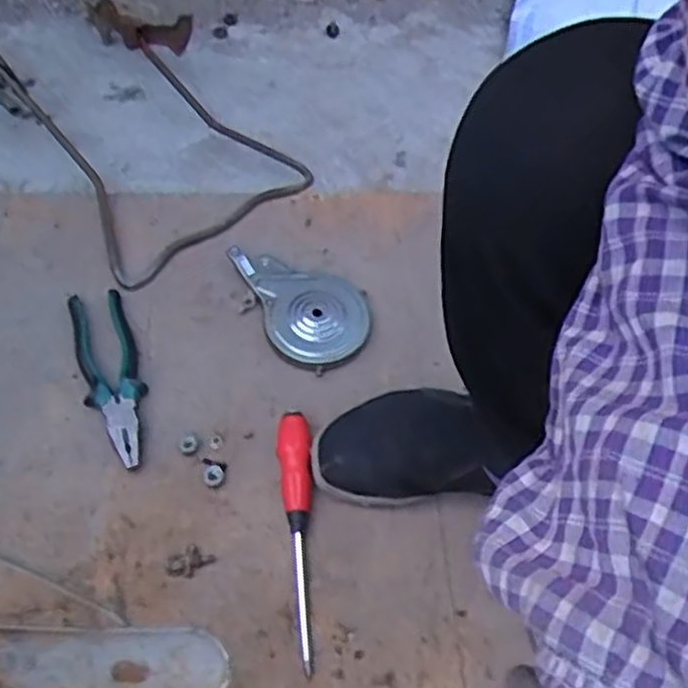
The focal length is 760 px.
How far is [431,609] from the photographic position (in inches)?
25.95

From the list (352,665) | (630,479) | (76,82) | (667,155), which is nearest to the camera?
(630,479)

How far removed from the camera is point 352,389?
2.516 feet

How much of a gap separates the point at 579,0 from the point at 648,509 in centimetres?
105.9

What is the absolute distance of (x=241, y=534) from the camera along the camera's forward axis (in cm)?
67.4

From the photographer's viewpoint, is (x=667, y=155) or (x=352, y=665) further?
(x=352, y=665)

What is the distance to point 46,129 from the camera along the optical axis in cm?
89.5

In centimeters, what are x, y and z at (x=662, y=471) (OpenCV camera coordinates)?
(9.8, 3.9, 23.8)

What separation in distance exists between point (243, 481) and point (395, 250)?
317 mm

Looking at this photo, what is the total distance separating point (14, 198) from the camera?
33.75 inches

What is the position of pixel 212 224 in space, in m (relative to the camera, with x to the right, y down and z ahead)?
(-0.149, -0.136, 0.858)

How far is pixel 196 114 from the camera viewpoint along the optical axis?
3.237ft

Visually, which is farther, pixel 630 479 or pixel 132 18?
pixel 132 18

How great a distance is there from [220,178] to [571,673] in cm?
76.6

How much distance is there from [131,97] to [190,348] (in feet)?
1.383

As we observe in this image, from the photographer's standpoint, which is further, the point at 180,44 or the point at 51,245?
the point at 180,44

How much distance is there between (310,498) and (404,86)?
634mm

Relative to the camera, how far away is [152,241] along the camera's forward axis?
2.708ft

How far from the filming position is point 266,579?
2.159 feet

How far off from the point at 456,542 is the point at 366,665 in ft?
0.431

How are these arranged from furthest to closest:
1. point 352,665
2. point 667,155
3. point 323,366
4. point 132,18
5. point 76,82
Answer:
point 132,18
point 76,82
point 323,366
point 352,665
point 667,155

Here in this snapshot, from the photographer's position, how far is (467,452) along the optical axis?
0.668 metres

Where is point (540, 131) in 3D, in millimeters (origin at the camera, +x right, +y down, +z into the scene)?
(105, -114, 409)
